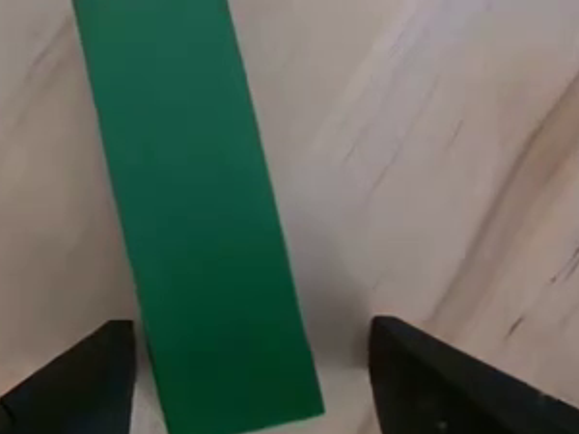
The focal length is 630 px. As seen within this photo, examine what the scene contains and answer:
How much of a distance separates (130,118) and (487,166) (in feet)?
0.213

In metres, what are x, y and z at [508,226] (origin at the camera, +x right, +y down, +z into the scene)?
(0.039, 0.002, 0.120)

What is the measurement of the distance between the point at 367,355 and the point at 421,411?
1.05 inches

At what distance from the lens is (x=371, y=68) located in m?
0.118

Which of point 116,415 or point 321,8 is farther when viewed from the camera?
point 321,8

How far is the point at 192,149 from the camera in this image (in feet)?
0.334

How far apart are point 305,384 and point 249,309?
15 millimetres

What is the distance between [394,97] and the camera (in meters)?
0.119

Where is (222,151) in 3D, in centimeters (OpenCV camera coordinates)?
(-1.1, -1.1, 10.3)

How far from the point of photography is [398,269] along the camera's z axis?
0.380ft

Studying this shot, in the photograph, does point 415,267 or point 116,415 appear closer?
point 116,415

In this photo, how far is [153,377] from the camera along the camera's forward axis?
0.107 m

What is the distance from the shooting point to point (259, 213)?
0.336 feet

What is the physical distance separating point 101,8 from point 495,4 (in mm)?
72

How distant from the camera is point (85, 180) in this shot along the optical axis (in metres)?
0.108

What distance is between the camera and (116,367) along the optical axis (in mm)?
87

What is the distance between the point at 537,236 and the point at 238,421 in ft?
0.209

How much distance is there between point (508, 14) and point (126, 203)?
0.259ft

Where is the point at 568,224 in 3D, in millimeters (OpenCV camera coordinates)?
(50, 2, 122)

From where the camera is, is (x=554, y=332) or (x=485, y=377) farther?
(x=554, y=332)

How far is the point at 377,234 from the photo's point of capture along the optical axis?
116mm
